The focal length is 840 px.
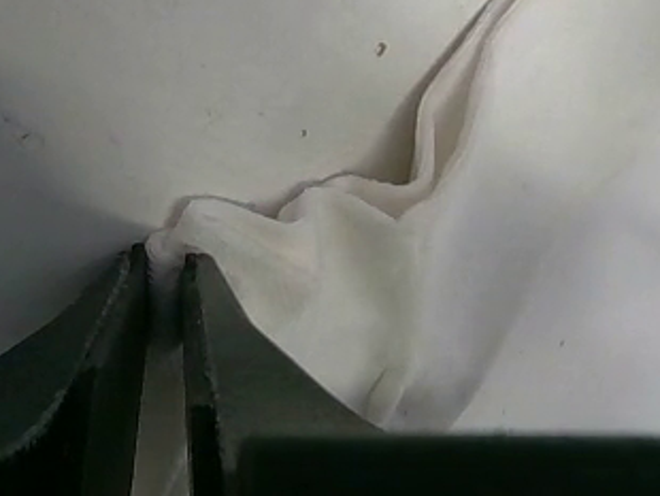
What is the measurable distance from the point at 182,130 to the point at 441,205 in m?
0.075

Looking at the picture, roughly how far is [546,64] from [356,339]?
0.078 meters

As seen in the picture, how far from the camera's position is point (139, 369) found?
0.149 m

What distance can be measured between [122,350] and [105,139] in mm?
34

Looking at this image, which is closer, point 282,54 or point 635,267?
point 282,54

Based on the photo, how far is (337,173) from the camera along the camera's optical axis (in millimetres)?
177

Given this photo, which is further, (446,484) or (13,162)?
(13,162)

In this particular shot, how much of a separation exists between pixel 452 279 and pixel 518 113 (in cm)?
4.4

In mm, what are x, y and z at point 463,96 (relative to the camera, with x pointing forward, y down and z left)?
(188, -34, -29)

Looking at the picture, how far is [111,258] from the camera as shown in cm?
14.5

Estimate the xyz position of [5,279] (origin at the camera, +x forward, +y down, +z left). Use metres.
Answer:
(0.131, 0.006, 0.053)

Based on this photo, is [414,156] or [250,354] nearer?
[250,354]

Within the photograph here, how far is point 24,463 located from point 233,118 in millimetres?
102

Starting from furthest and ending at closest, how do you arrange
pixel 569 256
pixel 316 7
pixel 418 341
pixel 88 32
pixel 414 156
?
pixel 569 256 → pixel 418 341 → pixel 414 156 → pixel 316 7 → pixel 88 32

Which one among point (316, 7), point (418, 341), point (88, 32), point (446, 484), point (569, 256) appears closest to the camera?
point (446, 484)

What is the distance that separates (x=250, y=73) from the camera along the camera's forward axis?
0.478ft

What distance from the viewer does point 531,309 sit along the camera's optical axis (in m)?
0.282

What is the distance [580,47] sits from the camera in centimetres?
20.8

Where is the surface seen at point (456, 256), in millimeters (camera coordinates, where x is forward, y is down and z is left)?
(215, 2, -30)

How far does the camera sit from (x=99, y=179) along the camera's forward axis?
0.441 feet

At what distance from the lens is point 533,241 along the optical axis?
0.800ft

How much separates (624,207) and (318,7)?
6.89 inches

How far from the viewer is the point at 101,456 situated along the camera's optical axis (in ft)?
0.314
